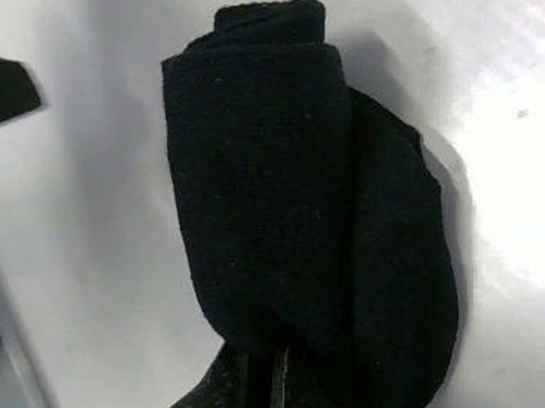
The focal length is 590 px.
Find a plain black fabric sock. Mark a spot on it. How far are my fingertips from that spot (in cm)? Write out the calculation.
Where the fingertips would meet: pixel (268, 348), depth ~ 14.9 cm
Plain black fabric sock: pixel (308, 192), depth ~ 11.9 cm
Ahead = object depth - fingertip depth = 11.9 - 14.9 = -3.0 cm
Right of the fingertips ~ 0.9 cm
Down from the fingertips ~ -3.5 cm
Distance = sqrt(ahead**2 + right**2 + down**2) = sqrt((-3.0)**2 + 0.9**2 + (-3.5)**2) = 4.7 cm
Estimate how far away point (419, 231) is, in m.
0.122
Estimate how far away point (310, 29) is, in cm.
12.0
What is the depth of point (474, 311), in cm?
12.5
